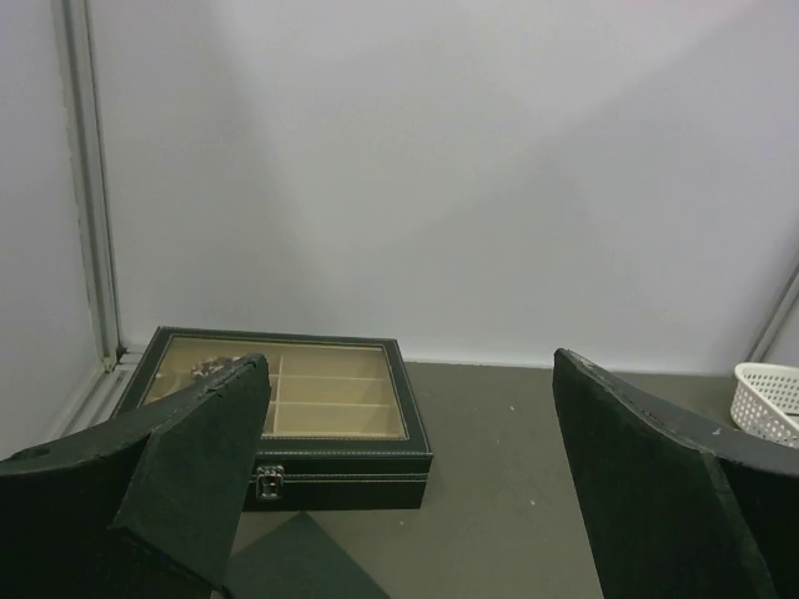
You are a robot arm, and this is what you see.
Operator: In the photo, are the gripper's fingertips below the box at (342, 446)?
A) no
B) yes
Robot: A)
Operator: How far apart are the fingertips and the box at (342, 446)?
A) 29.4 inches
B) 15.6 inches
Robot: B)
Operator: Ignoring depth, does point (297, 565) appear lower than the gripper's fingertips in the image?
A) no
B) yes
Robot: B)
